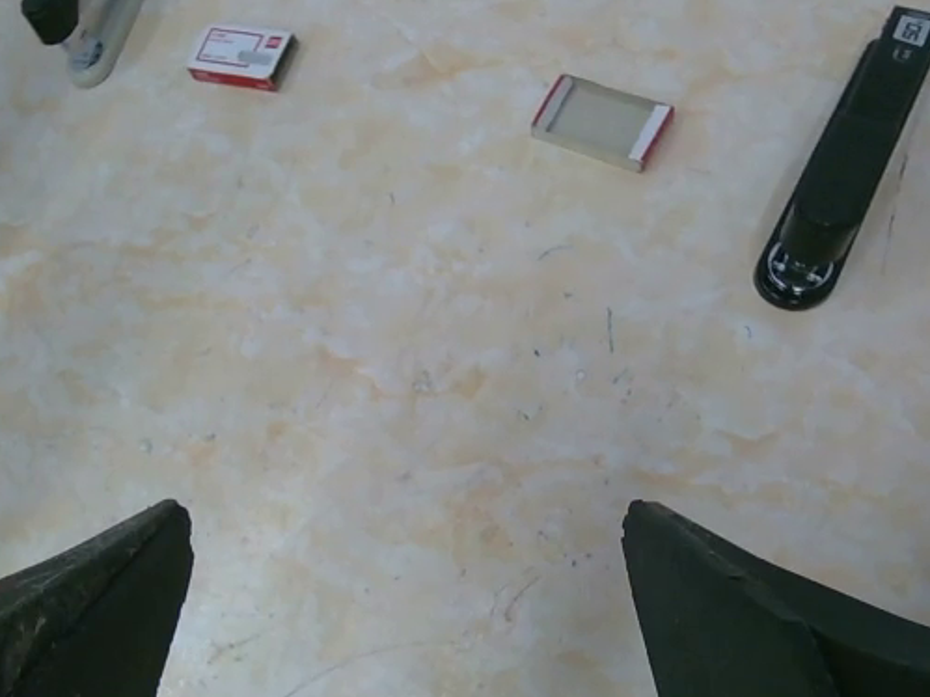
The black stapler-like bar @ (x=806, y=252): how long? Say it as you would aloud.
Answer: fifteen centimetres
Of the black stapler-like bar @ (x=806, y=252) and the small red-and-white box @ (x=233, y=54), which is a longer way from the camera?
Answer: the small red-and-white box
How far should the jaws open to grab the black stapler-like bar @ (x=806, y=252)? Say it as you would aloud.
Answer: three centimetres
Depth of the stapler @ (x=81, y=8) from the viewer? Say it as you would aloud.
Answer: forty-nine centimetres
